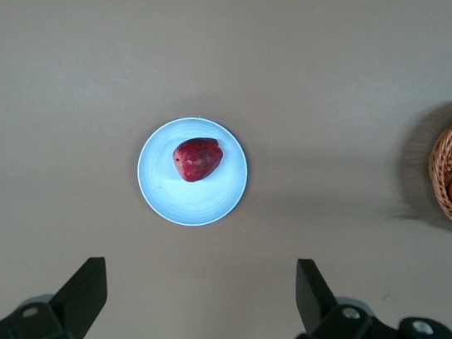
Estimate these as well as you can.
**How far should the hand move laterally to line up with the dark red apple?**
Estimate: 2.9 centimeters left.

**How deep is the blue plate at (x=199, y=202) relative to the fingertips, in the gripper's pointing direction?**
43.9 centimeters.

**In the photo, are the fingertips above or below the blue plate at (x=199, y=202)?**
The fingertips appear below the blue plate at (x=199, y=202) in the photo.

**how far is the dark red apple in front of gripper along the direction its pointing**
36.1 centimeters along the approach axis.

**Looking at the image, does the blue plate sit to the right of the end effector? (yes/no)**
no

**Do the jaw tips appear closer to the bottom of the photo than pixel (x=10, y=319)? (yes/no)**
No.

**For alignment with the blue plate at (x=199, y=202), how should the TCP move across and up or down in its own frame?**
Move 3.2 centimeters left and 6.4 centimeters down.

